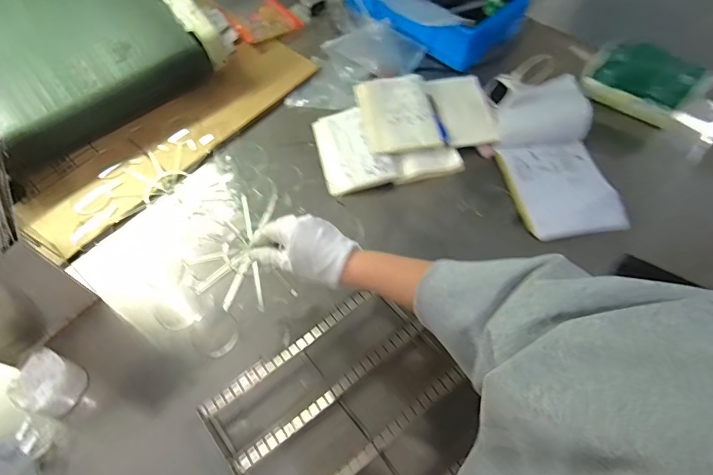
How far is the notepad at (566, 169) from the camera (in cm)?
72.1
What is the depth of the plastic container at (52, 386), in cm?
58.5
